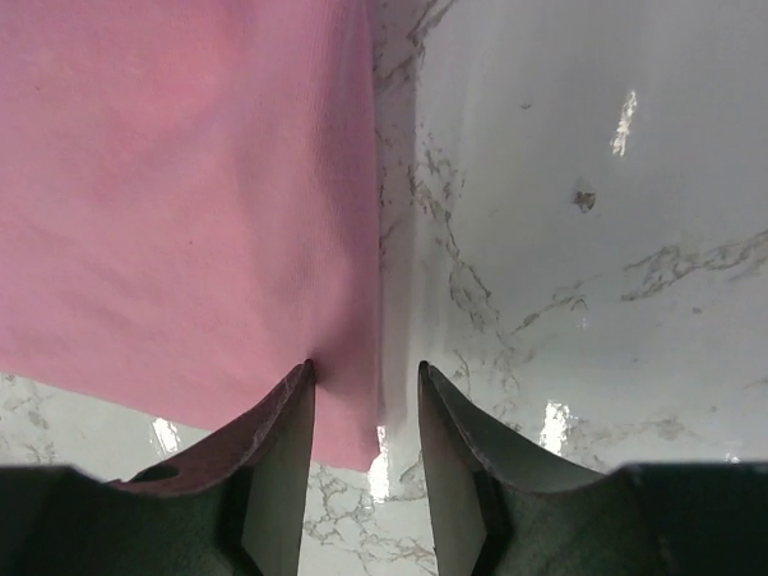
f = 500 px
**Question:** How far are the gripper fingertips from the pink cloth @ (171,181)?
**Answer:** 81 mm.

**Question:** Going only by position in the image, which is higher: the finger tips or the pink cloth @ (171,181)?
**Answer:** The pink cloth @ (171,181).

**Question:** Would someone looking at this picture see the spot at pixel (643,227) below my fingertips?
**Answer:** No.

